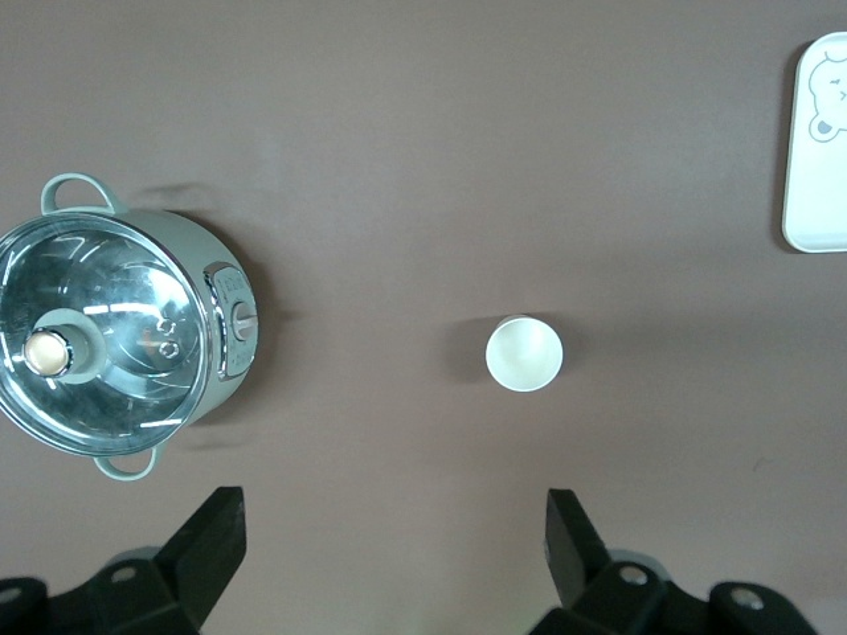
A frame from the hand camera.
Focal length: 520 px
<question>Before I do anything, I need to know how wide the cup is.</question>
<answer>Something like 3.0 inches.</answer>
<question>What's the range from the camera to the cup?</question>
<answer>Its depth is about 21.3 inches.</answer>
